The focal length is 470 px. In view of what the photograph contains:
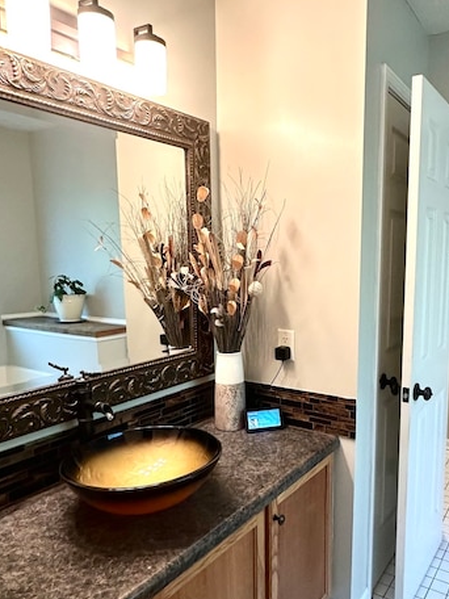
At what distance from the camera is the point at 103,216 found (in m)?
1.63

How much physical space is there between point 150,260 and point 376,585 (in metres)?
1.73

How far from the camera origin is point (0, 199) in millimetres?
1406

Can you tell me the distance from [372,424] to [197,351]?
759mm

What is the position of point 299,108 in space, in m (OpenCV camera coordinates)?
(0.29, -0.70, 1.73)

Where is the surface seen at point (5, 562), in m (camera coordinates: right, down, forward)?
(-0.47, 0.58, 1.11)

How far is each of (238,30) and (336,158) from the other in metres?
0.68

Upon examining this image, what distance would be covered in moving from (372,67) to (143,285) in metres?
1.12

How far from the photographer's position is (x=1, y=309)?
1.43m

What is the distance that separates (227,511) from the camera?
4.07 feet

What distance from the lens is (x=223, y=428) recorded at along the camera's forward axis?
5.86 ft

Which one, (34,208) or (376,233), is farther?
(376,233)

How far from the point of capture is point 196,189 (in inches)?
73.2

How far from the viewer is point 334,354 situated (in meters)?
1.72

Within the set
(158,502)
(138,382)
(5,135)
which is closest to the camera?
(158,502)

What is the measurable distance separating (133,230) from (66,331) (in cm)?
41

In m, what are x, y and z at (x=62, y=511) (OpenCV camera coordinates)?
(-0.41, 0.56, 1.30)

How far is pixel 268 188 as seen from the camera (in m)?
1.84

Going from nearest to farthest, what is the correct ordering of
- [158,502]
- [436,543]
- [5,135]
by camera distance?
[158,502], [5,135], [436,543]

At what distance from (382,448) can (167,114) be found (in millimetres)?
1627

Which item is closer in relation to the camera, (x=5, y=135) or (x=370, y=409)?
(x=5, y=135)

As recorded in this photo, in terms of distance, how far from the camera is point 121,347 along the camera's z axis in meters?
1.67
